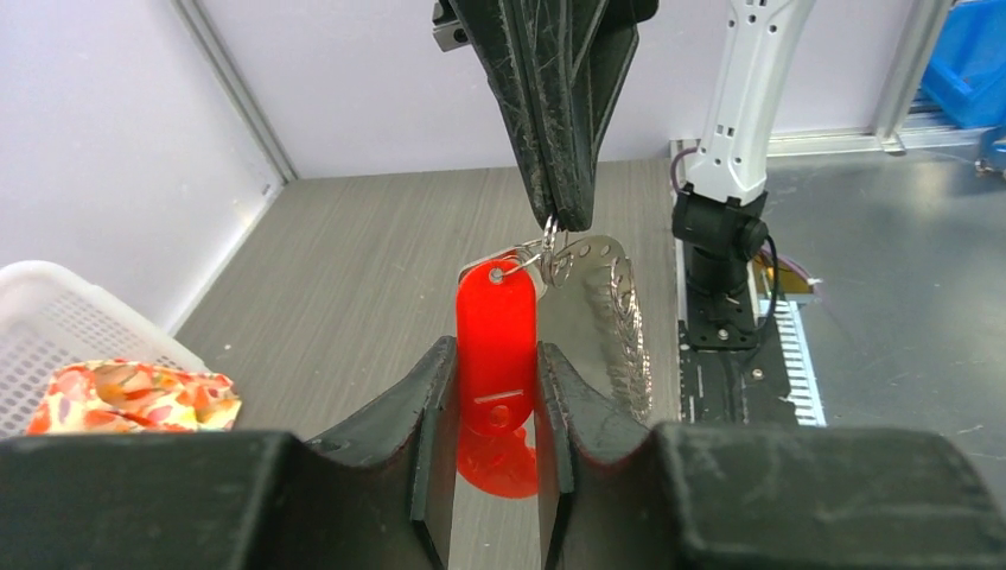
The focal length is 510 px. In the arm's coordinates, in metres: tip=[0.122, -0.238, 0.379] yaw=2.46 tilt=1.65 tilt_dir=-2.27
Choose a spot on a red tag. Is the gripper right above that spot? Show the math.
Red tag: pixel (497, 299)
Where the gripper would land: (494, 349)
Offset right in the image ≈ 0.007 m
Offset up in the image ≈ -0.002 m
Image right, in the arm's axes = (cos(yaw), sin(yaw)) = (cos(2.46), sin(2.46)) = (-0.777, 0.630)
Image up, in the arm's axes = (-sin(yaw), cos(yaw)) = (-0.630, -0.777)
Move = offset right × image right + offset up × image up = 0.007 × (-0.777, 0.630) + (-0.002) × (-0.630, -0.777) = (-0.004, 0.006) m
Target = tip + move = (0.122, -0.238) + (-0.004, 0.006) = (0.118, -0.232) m
Length of the move = √((-0.004)² + 0.006²) = 0.007 m
Lined up (within 0.02 m)? 0.007 < 0.02, so yes
